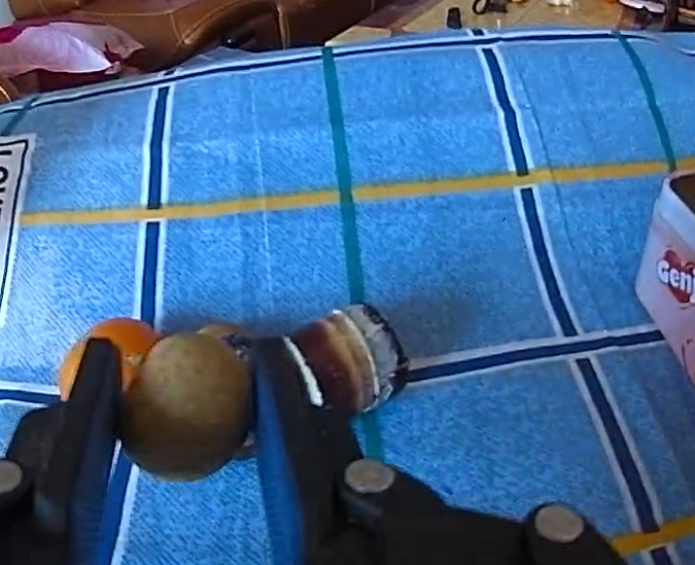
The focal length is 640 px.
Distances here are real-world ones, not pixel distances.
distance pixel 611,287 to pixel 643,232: 3.4 centimetres.
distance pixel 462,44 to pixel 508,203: 8.7 centimetres.
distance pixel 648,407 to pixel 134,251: 20.6 centimetres.
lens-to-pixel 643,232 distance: 25.9 centimetres.
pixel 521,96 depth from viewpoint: 27.8 centimetres.
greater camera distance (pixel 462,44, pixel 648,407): Pixel 462,44.
